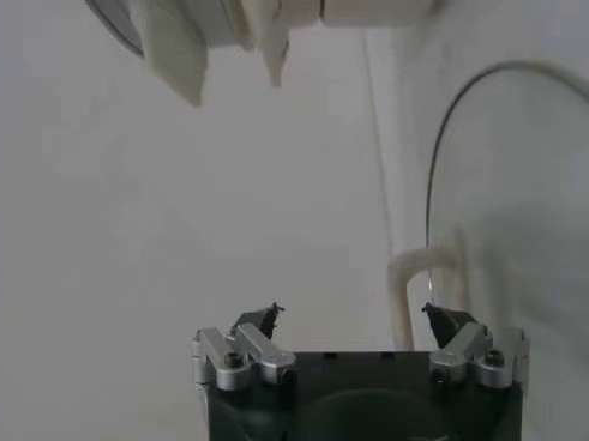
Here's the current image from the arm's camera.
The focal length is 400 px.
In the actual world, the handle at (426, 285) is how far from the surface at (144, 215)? 15.6 in
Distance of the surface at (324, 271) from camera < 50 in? yes
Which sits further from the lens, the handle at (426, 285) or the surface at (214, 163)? the surface at (214, 163)
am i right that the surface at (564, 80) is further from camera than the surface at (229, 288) no
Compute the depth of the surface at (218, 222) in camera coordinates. 22.8 in
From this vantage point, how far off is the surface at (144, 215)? 22.7 in
